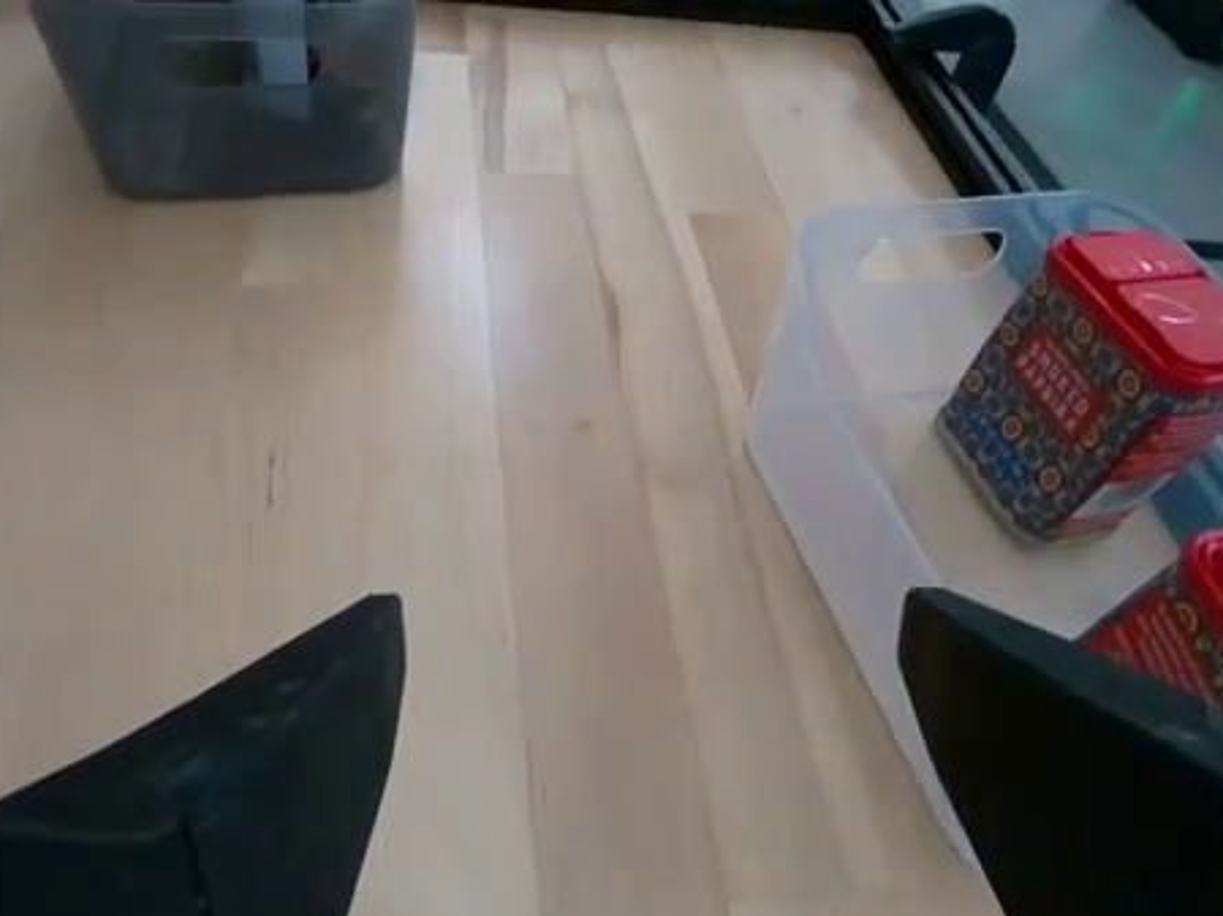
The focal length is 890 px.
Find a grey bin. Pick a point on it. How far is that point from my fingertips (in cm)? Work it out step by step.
Where the fingertips would meet: at (657, 643), depth ≈ 10.9 cm
Grey bin: at (237, 96), depth ≈ 32.1 cm
Forward = object depth − fingertip depth = 32.1 − 10.9 = 21.2 cm
Right of the fingertips ≈ -13.1 cm
Down from the fingertips ≈ -16.2 cm
Distance = √(forward² + right² + down²) = √(21.2² + (-13.1)² + (-16.2)²) = 29.7 cm
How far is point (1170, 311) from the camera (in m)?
0.26
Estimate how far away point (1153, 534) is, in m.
0.32
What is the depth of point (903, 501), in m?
0.31
